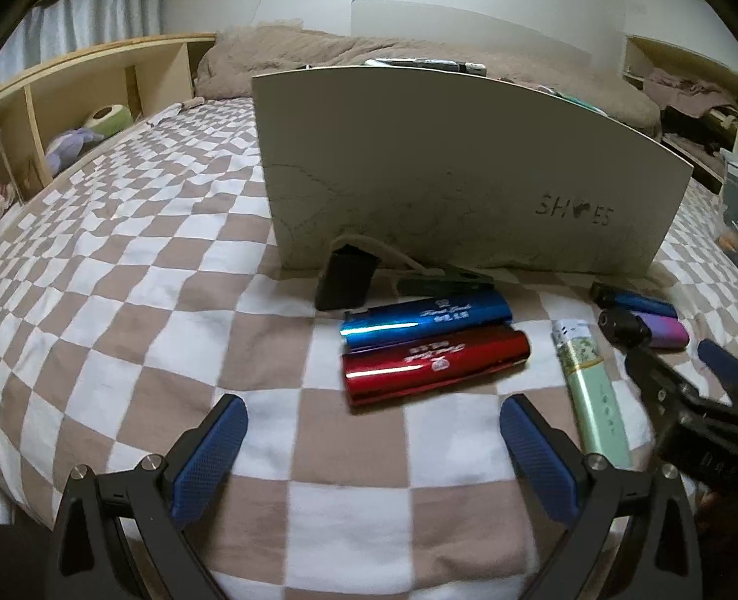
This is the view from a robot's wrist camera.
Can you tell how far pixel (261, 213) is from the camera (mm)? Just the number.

222

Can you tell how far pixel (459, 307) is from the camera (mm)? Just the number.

134

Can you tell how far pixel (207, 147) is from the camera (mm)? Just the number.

385

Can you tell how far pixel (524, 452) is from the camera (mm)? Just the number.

80

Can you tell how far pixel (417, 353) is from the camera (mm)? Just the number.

115

